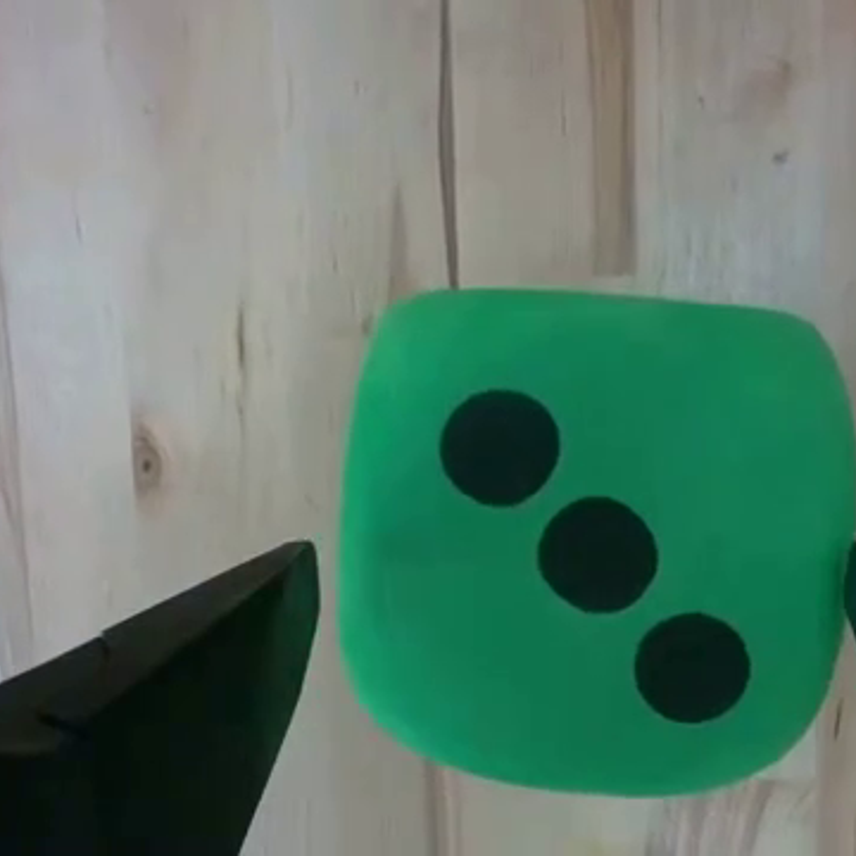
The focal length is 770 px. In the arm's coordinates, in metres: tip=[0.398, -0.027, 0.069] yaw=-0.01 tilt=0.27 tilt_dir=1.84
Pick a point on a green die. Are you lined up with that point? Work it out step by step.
Green die: pixel (598, 479)
Where the gripper would land: (589, 566)
Gap right in the picture ≈ 0.001 m
Gap up in the picture ≈ 0.013 m
Picture right, in the arm's axes = (cos(yaw), sin(yaw)) = (cos(-0.01), sin(-0.01)) = (1.000, -0.010)
Picture up, in the arm's axes = (-sin(yaw), cos(yaw)) = (0.010, 1.000)
Move = gap right · picture right + gap up · picture up = 0.001 · (1.000, -0.010) + 0.013 · (0.010, 1.000) = (0.001, 0.013) m
Target = tip + move = (0.398, -0.027) + (0.001, 0.013) = (0.399, -0.014) m
Distance to move = √(0.001² + 0.013²) = 0.013 m
Lined up (within 0.02 m)? 0.013 < 0.02, so yes
